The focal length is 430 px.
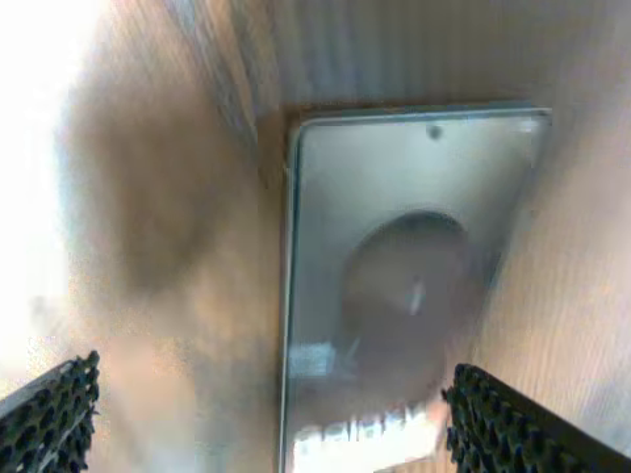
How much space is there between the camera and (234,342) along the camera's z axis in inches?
5.43

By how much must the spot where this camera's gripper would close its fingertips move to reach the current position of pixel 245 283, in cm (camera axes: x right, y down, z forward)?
(-1.3, -2.0, 3.3)

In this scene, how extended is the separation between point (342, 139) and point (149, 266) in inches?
2.46

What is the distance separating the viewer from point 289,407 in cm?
16.7

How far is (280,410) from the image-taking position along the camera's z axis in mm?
165

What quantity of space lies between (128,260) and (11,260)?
27 mm

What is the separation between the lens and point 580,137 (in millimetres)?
154

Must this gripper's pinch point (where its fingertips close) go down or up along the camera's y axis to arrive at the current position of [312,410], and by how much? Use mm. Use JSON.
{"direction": "down", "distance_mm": 37}

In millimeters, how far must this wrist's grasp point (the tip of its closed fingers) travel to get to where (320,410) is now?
89

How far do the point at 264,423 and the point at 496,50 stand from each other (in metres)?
0.150

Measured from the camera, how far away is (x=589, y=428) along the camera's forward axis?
1.007 ft

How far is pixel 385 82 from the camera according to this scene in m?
0.114

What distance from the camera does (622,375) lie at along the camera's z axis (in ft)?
0.917

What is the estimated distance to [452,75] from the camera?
0.397ft

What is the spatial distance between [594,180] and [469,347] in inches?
3.29

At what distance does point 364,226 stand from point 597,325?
170 mm

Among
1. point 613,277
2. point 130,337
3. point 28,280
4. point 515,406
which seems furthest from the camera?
point 613,277

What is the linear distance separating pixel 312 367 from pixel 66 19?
0.428 feet

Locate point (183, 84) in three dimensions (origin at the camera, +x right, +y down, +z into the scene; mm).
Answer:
(-30, -34, 94)

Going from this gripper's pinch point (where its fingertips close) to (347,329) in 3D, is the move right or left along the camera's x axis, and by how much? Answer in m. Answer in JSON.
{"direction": "right", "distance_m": 0.020}

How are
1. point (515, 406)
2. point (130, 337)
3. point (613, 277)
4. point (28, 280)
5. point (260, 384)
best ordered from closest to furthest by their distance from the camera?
point (515, 406)
point (28, 280)
point (130, 337)
point (260, 384)
point (613, 277)

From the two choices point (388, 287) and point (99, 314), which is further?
point (388, 287)

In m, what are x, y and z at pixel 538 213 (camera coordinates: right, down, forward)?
(0.083, -0.009, 0.166)

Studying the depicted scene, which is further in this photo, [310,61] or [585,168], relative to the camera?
[585,168]

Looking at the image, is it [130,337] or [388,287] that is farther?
[388,287]

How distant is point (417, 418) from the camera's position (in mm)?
209

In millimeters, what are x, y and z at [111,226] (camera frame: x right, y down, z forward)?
(-51, -2, 103)
